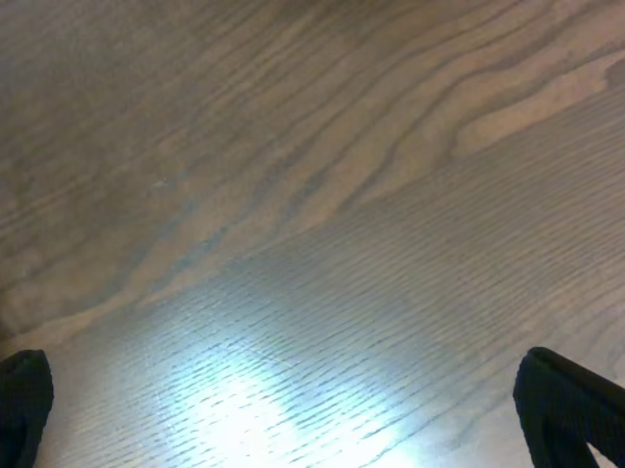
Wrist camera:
<question>Please report the distance between the lens and the spot at pixel (371, 38). Roughly is fine.</question>
<answer>25 cm</answer>
<question>Guess how far the spot at pixel (419, 411) is from the lens. Roughly is fine.</question>
<answer>29 cm</answer>
<question>How far does the spot at pixel (141, 121) sit from the spot at pixel (406, 420)? Roughly is fine.</question>
<answer>26 cm</answer>
<question>How far does the camera sit from the spot at pixel (500, 34)? Roughly is fine.</question>
<answer>26 cm</answer>
<question>How far does the spot at pixel (315, 221) lie from the point of view of this shot? Roughly is fine.</question>
<answer>27 cm</answer>
<question>The spot at pixel (141, 121) — depth? Roughly is fine.</question>
<answer>25 cm</answer>
<question>Report the depth value at the spot at pixel (119, 445). Roughly is fine.</question>
<answer>28 cm</answer>
